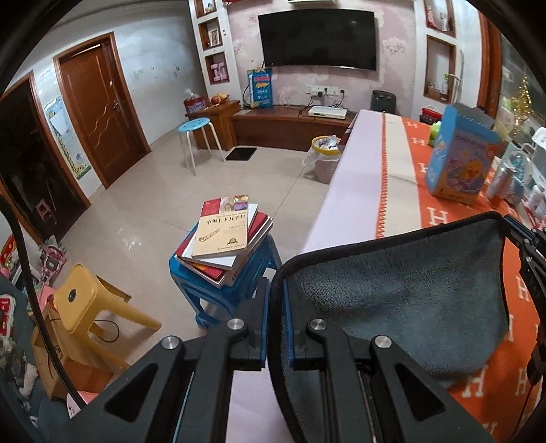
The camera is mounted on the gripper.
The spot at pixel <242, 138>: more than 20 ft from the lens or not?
Nope
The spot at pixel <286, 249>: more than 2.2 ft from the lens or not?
Yep
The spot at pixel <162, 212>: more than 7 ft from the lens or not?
Nope
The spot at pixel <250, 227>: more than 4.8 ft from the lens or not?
Nope
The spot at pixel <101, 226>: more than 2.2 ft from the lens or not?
Yep
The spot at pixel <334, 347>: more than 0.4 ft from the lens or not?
Nope
